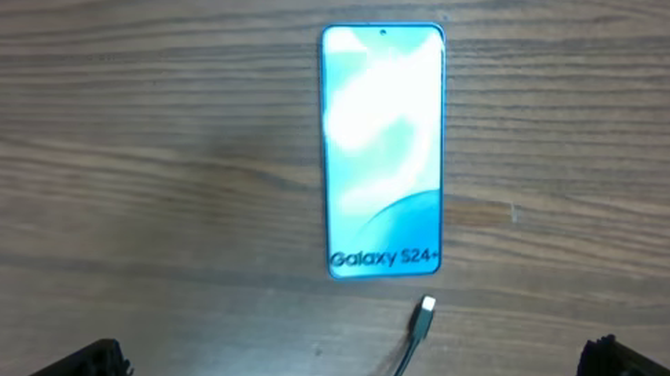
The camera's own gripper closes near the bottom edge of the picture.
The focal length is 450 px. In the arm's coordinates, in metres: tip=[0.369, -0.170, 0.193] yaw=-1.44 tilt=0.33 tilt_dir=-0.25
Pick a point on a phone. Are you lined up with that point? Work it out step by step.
Phone: pixel (382, 59)
Going straight down, the gripper lands at: (306, 215)
Error right in the picture: about 0.046 m
Error up in the picture: about 0.096 m
Picture right, in the arm's axes = (cos(yaw), sin(yaw)) = (cos(-1.44), sin(-1.44)) = (0.130, -0.991)
Picture up, in the arm's axes = (-sin(yaw), cos(yaw)) = (0.991, 0.130)
Move = error right * picture right + error up * picture up = 0.046 * (0.130, -0.991) + 0.096 * (0.991, 0.130) = (0.101, -0.033) m
Goal = tip + move = (0.369, -0.170) + (0.101, -0.033) = (0.470, -0.203) m
Distance to move = sqrt(0.101^2 + (-0.033)^2) = 0.106 m
Lined up (within 0.02 m)? 0.106 >= 0.02, so no
